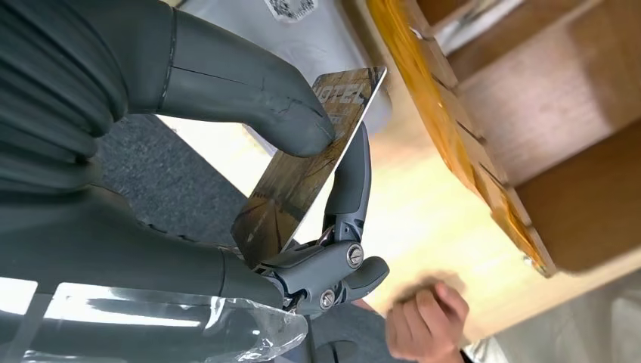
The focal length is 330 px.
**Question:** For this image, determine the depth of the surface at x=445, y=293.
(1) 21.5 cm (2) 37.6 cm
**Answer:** 2

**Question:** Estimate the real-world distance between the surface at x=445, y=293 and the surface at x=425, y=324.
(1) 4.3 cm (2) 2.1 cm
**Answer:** 1

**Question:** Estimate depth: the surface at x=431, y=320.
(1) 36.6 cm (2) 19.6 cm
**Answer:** 1

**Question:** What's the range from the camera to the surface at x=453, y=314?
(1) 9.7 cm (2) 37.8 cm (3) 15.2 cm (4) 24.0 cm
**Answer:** 2

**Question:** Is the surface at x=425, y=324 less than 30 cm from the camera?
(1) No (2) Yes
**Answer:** 1

